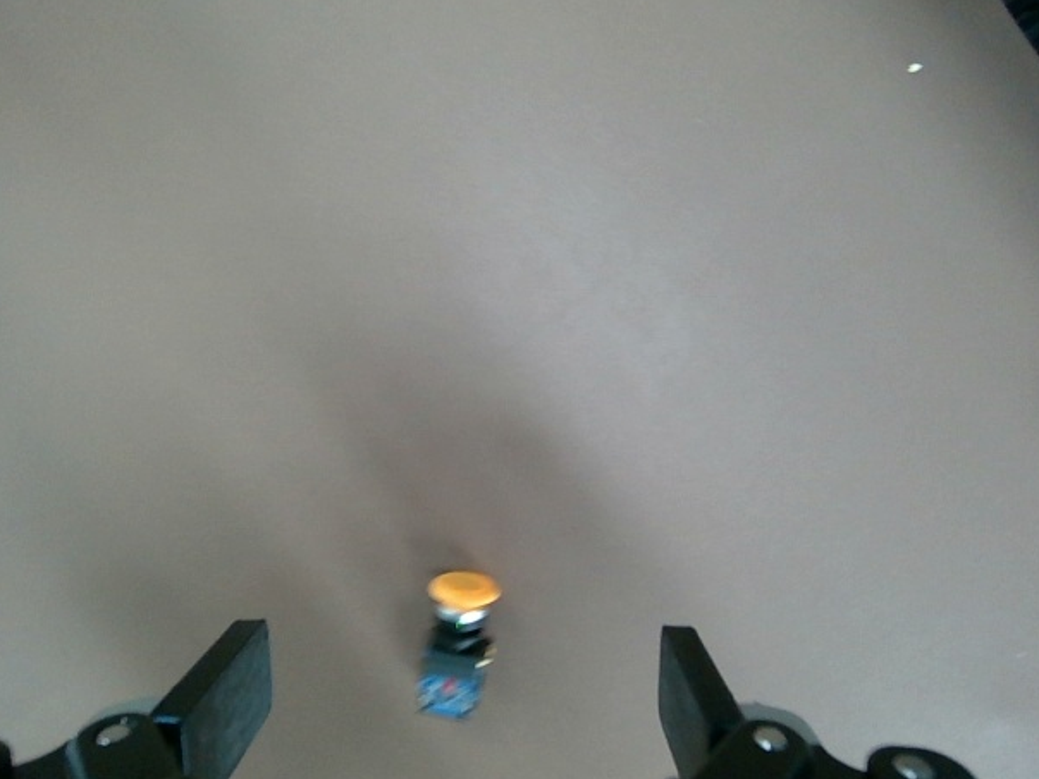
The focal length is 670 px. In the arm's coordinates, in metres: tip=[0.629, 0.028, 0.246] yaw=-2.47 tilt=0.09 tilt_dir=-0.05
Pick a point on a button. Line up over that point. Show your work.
Button: at (456, 635)
Going straight down, the gripper lands at: (521, 476)
Gap right in the picture ≈ -0.038 m
Gap up in the picture ≈ -0.090 m
Picture right, in the arm's axes = (cos(yaw), sin(yaw)) = (cos(-2.47), sin(-2.47)) = (-0.783, -0.622)
Picture up, in the arm's axes = (-sin(yaw), cos(yaw)) = (0.622, -0.783)
Move = gap right · picture right + gap up · picture up = -0.038 · (-0.783, -0.622) + (-0.090) · (0.622, -0.783) = (-0.026, 0.094) m
Goal = tip + move = (0.629, 0.028) + (-0.026, 0.094) = (0.603, 0.122) m
Distance to move = √((-0.026)² + 0.094²) = 0.098 m
Lined up to begin with (within 0.02 m)? 0.098 ≥ 0.02, so no
